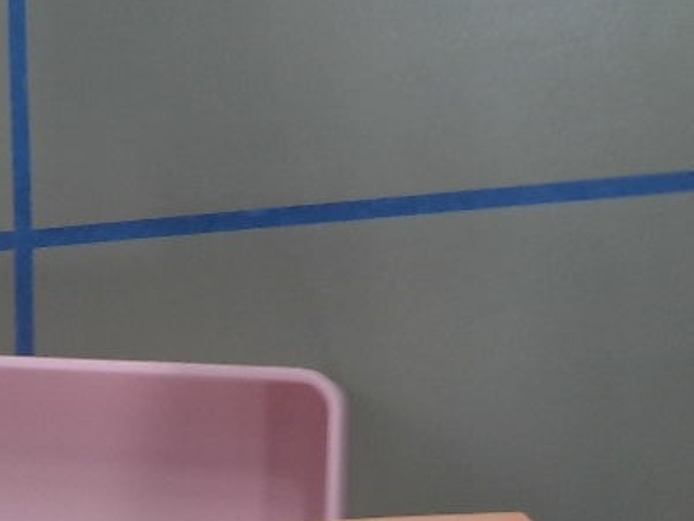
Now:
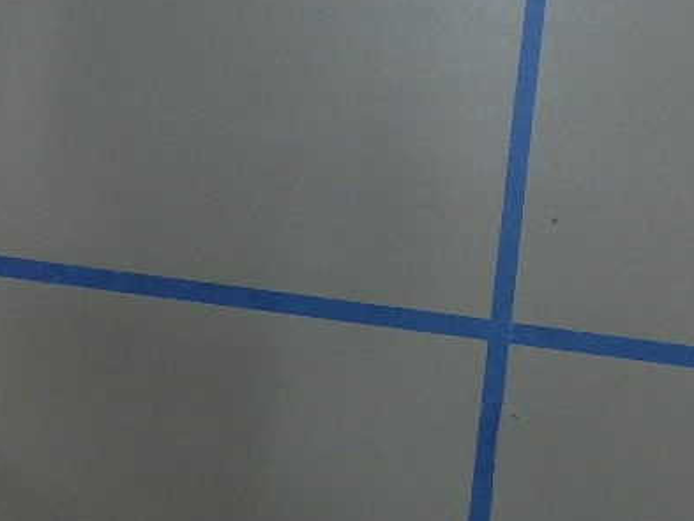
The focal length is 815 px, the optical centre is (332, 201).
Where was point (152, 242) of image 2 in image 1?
[448, 161]
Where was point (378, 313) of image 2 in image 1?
[690, 179]
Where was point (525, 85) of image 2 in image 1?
out of view
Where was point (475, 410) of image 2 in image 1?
out of view
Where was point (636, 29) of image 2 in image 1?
out of view
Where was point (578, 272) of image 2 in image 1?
out of view
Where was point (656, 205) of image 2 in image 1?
out of view
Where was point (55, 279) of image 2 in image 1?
[364, 216]
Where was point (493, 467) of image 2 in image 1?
out of view
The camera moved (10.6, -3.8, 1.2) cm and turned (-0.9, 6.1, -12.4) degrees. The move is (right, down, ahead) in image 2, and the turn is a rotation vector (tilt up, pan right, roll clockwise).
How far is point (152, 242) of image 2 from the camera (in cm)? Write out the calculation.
Match in image 1: (448, 161)
Lens distortion: small
Without the rotation = (448, 161) rotated by (0.9, -6.1, 12.4) degrees = (368, 165)
Parallax in x = 368 - 152 = 216 px
Pixels from centre = 368 - 332 = 36 px
Depth = (focal length · move right - pixels from centre · move ahead) / parallax = (815 · 10.6 - 36 · 1.2) / 216 = (8639 - 43.2) / 216 = 8595.8 / 216 = 39.8 cm
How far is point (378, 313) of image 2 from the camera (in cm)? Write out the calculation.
Match in image 1: (690, 179)
Lens distortion: small
Without the rotation = (690, 179) rotated by (0.9, -6.1, 12.4) degrees = (589, 233)
Parallax in x = 589 - 378 = 211 px
Pixels from centre = 589 - 332 = 257 px
Depth = (focal length · move right - pixels from centre · move ahead) / parallax = (815 · 10.6 - 257 · 1.2) / 211 = (8639 - 308.4) / 211 = 8330.6 / 211 = 39.5 cm
